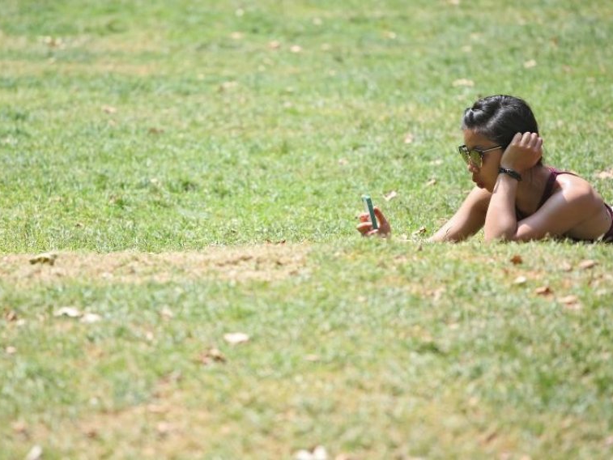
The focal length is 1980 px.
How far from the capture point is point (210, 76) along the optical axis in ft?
89.7

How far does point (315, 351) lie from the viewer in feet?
31.1

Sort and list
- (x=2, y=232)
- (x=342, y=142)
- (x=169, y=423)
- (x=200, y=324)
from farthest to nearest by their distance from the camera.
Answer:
(x=342, y=142)
(x=2, y=232)
(x=200, y=324)
(x=169, y=423)

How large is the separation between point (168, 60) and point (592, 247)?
59.6ft

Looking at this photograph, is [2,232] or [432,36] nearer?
[2,232]

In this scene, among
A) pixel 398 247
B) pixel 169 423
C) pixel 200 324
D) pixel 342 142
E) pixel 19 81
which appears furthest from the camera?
pixel 19 81

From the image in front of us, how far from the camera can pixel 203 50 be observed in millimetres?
30653

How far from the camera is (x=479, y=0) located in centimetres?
3501

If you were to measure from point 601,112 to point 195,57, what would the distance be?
9.18 m

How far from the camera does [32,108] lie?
78.3 ft

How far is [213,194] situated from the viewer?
18.2 meters

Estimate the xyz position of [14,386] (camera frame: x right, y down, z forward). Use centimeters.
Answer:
(-134, 72, 908)

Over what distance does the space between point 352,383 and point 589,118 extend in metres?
13.3

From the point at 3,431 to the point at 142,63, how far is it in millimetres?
20846

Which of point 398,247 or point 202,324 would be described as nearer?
point 202,324

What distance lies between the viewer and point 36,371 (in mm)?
9302

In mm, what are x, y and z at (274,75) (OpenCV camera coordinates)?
(-449, -2139, 27437)

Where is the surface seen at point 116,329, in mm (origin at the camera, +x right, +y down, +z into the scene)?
(-968, 504, 10061)

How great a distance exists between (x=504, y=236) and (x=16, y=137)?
1013cm

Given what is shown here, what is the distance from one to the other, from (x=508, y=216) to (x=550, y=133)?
868 centimetres

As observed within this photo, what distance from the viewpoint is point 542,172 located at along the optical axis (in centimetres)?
1240

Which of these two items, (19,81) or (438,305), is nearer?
(438,305)

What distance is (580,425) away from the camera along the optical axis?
8369 millimetres
